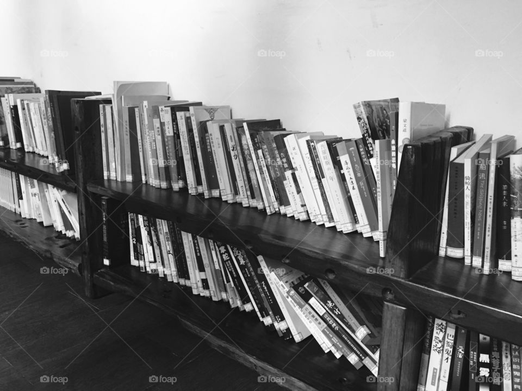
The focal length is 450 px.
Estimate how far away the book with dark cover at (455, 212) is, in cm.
109.6
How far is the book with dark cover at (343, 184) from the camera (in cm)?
125.6
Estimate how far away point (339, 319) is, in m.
1.354
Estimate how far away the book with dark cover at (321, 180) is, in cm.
129.9
